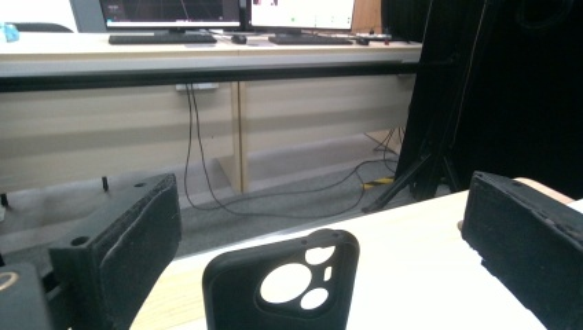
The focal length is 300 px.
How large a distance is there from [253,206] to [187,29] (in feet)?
3.150

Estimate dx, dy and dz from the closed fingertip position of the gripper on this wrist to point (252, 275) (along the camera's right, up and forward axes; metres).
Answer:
(-0.028, -0.044, 0.024)

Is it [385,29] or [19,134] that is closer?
[19,134]

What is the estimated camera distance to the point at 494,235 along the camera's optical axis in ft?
0.267

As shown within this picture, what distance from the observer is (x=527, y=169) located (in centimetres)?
119.5

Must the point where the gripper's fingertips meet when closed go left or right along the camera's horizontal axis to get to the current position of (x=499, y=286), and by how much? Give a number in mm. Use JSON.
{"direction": "right", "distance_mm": 225}

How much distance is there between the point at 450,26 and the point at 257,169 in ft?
4.051

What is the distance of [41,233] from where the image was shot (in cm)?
135.7

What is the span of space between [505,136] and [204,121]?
1.310 metres

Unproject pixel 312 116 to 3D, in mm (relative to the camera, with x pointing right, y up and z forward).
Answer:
(112, 262, 1614)

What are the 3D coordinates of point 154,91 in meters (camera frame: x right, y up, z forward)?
(-0.551, 0.294, 1.193)

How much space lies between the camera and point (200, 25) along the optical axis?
59.31 inches

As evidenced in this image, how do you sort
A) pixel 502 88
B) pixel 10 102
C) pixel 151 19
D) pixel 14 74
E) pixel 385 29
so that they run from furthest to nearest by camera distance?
pixel 385 29 > pixel 151 19 > pixel 502 88 > pixel 10 102 > pixel 14 74

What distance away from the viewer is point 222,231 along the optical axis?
1395mm

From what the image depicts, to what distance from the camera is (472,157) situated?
1.412 metres

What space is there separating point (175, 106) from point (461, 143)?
1.334 meters

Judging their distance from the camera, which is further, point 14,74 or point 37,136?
point 37,136

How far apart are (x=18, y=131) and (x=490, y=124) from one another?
186.9cm

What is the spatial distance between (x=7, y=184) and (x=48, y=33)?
2.467ft

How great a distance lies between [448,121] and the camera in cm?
136.6

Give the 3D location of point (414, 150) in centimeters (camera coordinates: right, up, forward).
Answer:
(61.3, 7.1, 149.0)

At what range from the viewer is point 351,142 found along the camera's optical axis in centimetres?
226.8

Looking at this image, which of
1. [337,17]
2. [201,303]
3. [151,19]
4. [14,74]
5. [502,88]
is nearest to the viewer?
[201,303]

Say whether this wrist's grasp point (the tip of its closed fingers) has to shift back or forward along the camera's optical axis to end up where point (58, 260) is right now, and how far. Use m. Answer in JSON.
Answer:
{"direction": "back", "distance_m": 0.058}

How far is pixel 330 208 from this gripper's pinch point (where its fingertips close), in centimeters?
150.9

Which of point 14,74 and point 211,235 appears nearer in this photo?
point 14,74

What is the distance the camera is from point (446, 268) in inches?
13.87
